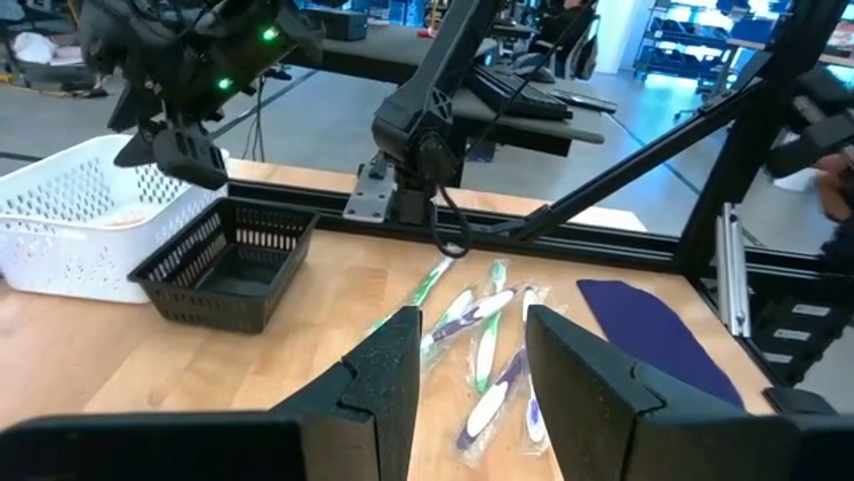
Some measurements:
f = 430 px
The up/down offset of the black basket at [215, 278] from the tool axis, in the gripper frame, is 12.2 centimeters down.
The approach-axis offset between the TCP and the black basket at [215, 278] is 29.3 centimeters.
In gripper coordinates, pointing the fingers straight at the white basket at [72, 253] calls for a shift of 29.8 centimeters to the left and 6.8 centimeters down.
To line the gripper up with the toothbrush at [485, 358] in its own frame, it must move 16.5 centimeters down.
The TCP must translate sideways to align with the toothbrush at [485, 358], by 3.6 centimeters to the right.
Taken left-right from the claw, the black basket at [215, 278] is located 22.5 centimeters to the left.
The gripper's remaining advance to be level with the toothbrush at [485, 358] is 22.2 centimeters.
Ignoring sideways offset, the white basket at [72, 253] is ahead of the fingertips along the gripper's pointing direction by 22.2 centimeters.
